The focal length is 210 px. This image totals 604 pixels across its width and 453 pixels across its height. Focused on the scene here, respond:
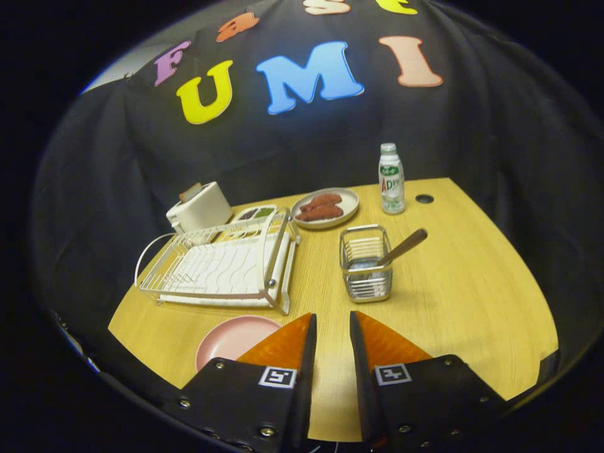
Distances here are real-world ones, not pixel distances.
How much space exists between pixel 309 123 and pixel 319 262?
53.1cm

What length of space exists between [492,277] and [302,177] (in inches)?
27.09

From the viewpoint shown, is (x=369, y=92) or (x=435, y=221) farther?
(x=369, y=92)

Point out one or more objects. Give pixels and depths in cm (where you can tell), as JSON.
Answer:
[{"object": "wire basket", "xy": [365, 264]}, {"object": "white wire dish rack", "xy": [217, 264]}, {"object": "wooden-handled spoon", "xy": [404, 246], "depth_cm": 20.6}, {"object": "wooden table", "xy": [459, 296], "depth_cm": 22.5}]

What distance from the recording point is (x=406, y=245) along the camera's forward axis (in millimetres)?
200

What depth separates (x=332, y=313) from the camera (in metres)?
0.289

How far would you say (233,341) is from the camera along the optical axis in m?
0.276

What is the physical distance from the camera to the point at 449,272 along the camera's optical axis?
0.273 meters

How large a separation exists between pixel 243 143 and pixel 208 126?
0.194 metres

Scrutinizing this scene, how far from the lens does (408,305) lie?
25.3 centimetres

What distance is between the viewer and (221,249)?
55.9cm

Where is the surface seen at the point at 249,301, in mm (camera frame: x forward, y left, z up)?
(342, 99, -153)

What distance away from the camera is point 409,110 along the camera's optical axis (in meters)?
0.502

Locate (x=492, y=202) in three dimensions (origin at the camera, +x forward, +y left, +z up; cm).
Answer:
(57.7, -77.7, 13.1)

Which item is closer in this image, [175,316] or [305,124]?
[175,316]

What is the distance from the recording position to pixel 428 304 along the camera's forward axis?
0.240 meters

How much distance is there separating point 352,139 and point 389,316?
0.613m

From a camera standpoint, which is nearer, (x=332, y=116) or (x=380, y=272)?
(x=380, y=272)
